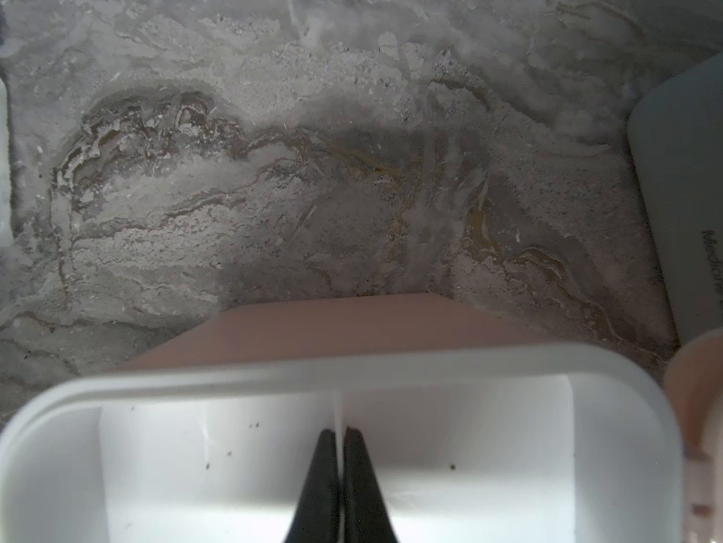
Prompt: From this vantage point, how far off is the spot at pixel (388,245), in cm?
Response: 19.6

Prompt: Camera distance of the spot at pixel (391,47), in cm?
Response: 18.9

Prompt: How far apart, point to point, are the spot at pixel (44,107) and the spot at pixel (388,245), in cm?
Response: 21.1

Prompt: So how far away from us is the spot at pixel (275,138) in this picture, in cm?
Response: 18.6

